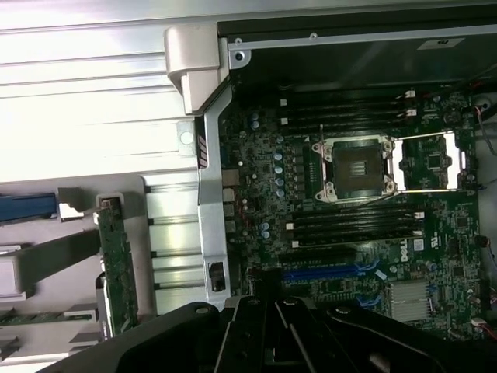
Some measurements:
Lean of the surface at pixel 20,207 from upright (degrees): 1
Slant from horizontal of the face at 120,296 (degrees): 88
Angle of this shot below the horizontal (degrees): 89
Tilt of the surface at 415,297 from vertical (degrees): 87
